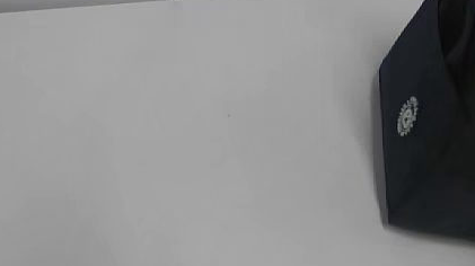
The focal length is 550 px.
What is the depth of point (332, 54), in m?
0.565
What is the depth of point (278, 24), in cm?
59.1
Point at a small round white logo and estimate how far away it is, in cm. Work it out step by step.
Pixel: (405, 115)
Opposite edges: (401, 135), (413, 98)
Apparent size = √((413 - 401)² + (135 - 98)²) = 39 px
True size ≈ 3.2 cm
Distance = focal length · true size / apparent size = 550 · 3.2 / 39 = 45.1 cm
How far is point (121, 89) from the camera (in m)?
0.510
